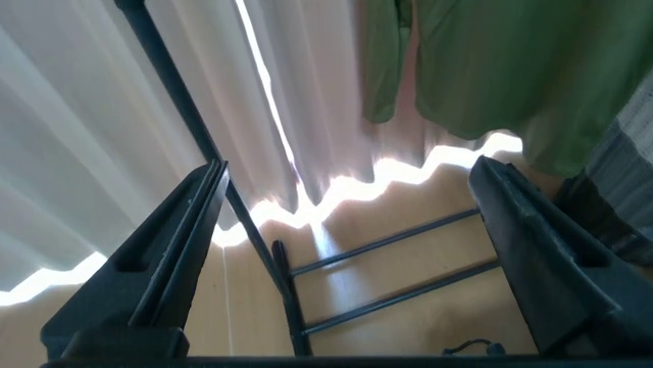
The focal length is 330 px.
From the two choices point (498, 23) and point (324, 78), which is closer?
point (498, 23)

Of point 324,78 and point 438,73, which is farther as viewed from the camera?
point 324,78

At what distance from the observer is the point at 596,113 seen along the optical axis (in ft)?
1.559

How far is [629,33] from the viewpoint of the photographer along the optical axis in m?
0.400

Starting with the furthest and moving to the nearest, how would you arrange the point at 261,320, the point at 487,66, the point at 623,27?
the point at 261,320
the point at 487,66
the point at 623,27

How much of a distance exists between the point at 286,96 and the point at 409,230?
494mm

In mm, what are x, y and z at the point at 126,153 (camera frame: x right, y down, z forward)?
(-452, -69, 763)

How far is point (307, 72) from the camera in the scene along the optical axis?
0.748 meters

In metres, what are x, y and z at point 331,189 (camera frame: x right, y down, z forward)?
(0.023, 0.017, 1.024)

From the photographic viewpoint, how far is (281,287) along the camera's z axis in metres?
0.772

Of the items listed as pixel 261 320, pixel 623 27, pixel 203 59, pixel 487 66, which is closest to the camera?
pixel 623 27

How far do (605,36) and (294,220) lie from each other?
801 mm

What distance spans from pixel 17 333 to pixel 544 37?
55.26 inches

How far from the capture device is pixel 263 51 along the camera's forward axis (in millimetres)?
666

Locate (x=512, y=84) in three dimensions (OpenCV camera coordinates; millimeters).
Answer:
(304, -160, 536)

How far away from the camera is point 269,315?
0.854m

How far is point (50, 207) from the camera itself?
2.646 ft

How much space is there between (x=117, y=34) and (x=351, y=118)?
1.692 feet

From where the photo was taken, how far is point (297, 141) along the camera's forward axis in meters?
0.844

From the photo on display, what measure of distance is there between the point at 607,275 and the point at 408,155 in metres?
0.916

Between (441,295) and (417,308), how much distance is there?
0.066 metres

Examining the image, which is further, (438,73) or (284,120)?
(284,120)

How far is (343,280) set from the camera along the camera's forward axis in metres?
0.880
